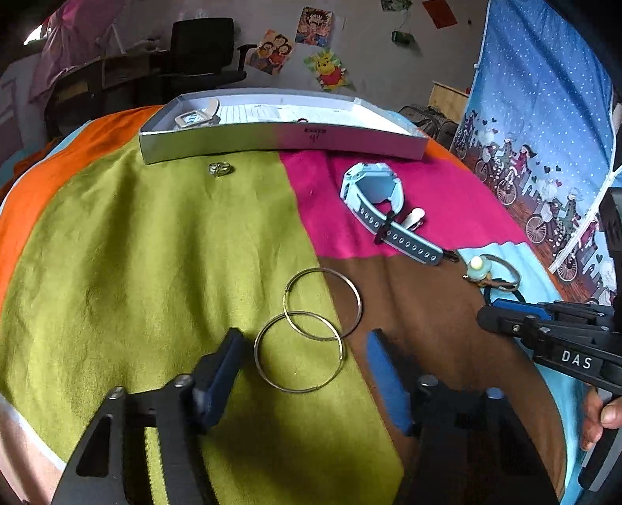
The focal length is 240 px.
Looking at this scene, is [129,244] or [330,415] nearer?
[330,415]

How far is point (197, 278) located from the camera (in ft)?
0.413

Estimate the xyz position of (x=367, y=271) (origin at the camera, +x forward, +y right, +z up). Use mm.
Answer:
(156, 37, -12)

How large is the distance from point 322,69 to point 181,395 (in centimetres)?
223.7

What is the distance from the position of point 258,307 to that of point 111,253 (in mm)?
101

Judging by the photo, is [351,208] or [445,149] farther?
[445,149]

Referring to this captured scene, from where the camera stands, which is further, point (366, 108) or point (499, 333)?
point (366, 108)

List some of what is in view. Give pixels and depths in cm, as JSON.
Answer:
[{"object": "white tray", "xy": [282, 142], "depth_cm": 23.3}, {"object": "patchwork blanket", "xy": [132, 273], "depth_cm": 11.2}]

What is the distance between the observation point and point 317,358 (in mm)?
110

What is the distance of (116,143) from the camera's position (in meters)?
0.245

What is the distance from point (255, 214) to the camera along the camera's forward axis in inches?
6.71

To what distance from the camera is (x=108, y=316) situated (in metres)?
0.088

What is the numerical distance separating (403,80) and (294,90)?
82.18 inches

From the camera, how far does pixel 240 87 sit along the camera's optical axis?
160.6 centimetres

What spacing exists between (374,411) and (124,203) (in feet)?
0.717

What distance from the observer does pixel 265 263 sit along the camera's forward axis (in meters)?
0.144

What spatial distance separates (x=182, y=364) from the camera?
0.294 feet

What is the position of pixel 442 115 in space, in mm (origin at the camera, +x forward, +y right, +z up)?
(1088, 756, 809)
